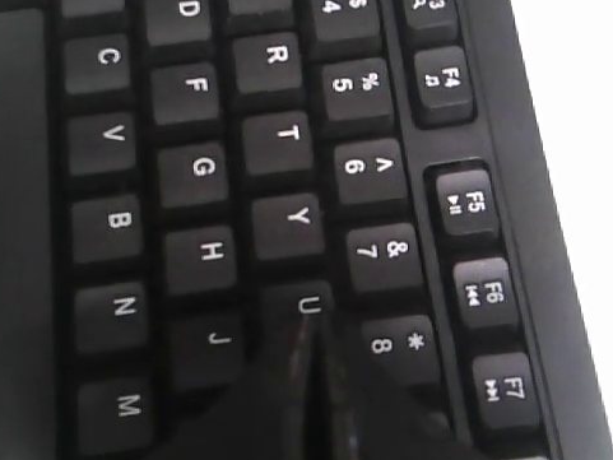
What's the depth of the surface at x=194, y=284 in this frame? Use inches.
In this image, the depth of the surface at x=194, y=284 is roughly 5.2 inches.
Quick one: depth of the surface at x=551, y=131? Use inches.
The surface at x=551, y=131 sits 6.0 inches from the camera.
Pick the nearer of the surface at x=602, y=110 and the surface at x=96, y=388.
Measured from the camera, the closer of the surface at x=602, y=110 and the surface at x=96, y=388 is the surface at x=96, y=388.
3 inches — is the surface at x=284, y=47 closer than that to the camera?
Nope
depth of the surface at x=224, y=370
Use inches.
From the lens, the surface at x=224, y=370 is about 5.0 inches away.
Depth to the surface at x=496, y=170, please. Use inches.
The surface at x=496, y=170 has a depth from the camera of 5.4 inches.
